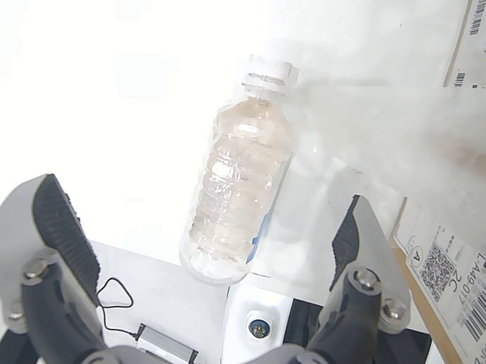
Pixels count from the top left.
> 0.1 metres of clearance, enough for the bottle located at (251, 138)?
yes
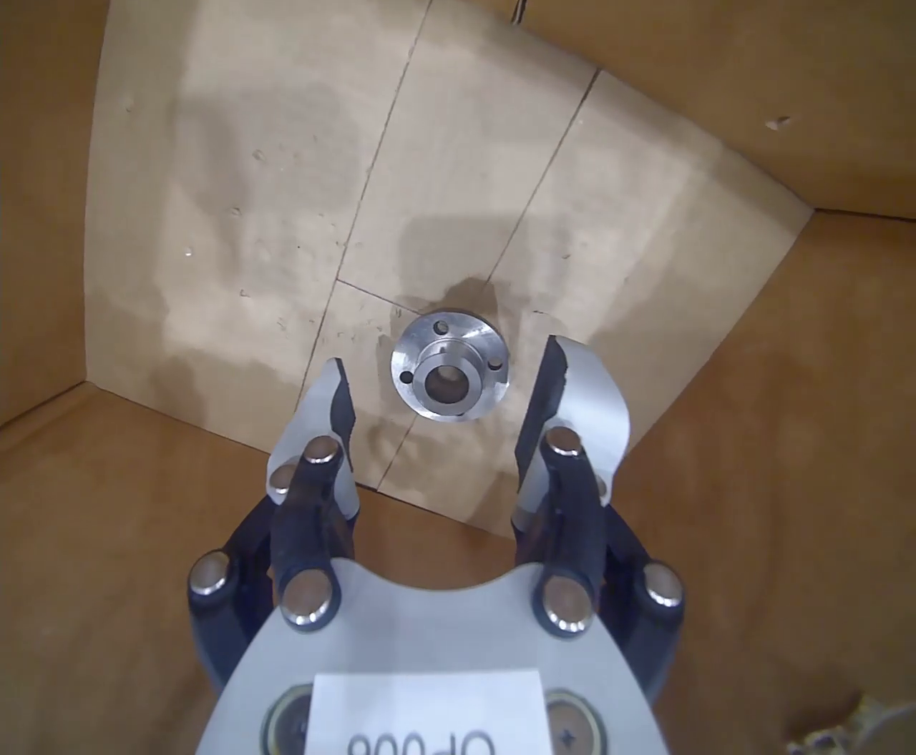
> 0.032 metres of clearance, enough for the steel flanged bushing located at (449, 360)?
no
